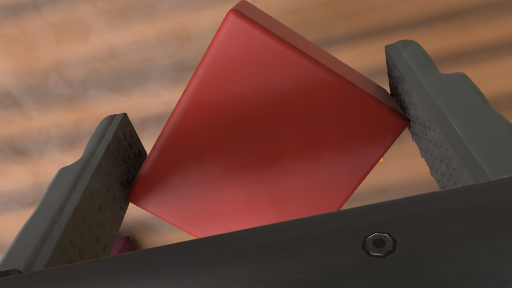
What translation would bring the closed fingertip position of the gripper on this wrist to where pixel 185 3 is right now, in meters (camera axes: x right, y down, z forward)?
(-0.047, -0.080, 0.136)

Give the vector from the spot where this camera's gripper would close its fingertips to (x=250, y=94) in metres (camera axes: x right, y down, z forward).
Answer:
(-0.002, 0.000, -0.032)

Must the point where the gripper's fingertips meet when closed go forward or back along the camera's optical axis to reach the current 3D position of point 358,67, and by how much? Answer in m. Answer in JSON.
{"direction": "forward", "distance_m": 0.146}

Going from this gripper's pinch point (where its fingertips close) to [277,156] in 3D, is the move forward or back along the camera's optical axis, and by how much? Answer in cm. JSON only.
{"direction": "back", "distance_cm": 2.6}

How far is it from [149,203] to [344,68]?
0.075m

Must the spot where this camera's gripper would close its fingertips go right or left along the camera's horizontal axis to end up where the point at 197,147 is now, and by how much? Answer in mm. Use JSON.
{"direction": "left", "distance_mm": 18}

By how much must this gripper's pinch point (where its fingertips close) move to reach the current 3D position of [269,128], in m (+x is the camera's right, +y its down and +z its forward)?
(0.004, 0.010, -0.029)

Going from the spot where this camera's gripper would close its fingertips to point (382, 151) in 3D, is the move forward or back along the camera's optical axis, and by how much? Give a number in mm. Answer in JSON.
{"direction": "back", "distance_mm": 28}

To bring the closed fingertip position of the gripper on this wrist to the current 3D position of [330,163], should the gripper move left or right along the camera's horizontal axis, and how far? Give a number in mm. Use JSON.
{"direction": "right", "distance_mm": 22}

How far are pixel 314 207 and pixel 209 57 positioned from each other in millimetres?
56

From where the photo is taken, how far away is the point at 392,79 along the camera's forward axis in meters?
0.142

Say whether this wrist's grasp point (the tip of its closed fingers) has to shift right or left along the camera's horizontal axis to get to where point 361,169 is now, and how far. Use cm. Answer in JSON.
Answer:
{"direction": "right", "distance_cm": 3.1}

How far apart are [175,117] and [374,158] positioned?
60 millimetres

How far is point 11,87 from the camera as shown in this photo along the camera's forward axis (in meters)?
0.323

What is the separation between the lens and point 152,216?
0.359m

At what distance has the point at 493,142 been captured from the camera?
0.089 meters

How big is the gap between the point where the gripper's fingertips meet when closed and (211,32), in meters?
0.159

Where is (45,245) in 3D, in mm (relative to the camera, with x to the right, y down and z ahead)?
(-50, 24, 105)

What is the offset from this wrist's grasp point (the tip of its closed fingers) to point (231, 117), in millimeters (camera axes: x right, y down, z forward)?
(-7, 7, -29)

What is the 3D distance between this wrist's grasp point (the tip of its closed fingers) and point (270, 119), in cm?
3.1
